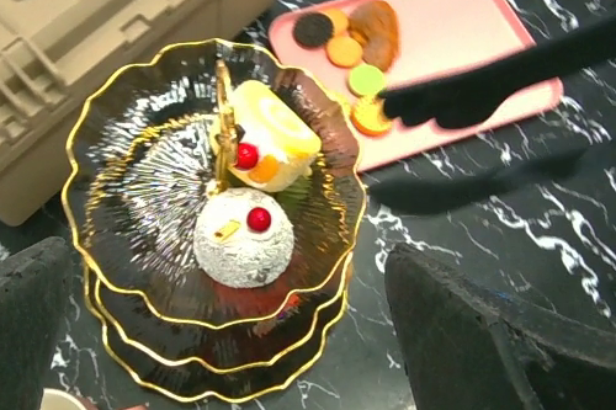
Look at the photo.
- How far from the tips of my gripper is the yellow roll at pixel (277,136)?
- 13.9 cm
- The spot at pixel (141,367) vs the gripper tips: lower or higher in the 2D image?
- lower
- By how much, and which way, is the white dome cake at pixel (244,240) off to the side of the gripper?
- right 0.8 cm
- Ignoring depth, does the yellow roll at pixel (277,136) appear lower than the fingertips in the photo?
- no
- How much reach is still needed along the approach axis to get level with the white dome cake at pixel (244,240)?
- 7.3 cm
